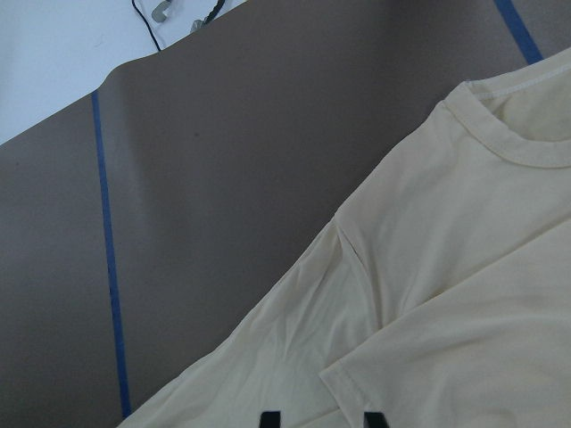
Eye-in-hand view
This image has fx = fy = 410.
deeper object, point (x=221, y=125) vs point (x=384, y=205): point (x=221, y=125)
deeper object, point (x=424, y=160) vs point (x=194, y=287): point (x=194, y=287)
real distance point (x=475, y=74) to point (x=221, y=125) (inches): 9
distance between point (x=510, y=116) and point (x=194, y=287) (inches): 11
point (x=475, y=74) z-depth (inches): 12
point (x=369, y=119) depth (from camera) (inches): 13
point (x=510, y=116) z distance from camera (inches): 11
